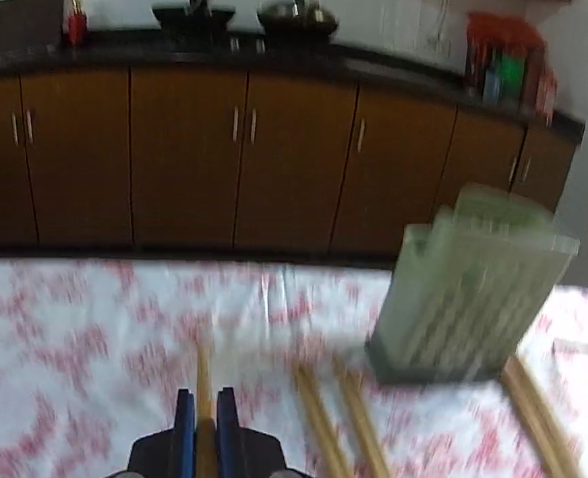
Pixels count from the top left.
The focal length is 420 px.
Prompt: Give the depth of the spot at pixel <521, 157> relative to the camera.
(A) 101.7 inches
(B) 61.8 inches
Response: B

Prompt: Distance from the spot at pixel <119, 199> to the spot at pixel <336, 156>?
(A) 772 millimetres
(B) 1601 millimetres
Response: A

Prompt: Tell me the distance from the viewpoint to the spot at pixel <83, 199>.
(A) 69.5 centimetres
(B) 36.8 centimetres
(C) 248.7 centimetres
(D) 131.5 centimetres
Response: D

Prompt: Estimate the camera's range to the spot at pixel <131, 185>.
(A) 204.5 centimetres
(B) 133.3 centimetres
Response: B

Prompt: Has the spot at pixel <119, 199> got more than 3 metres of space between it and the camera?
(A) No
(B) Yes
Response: A

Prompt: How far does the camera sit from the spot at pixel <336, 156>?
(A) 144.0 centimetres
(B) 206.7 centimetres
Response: A

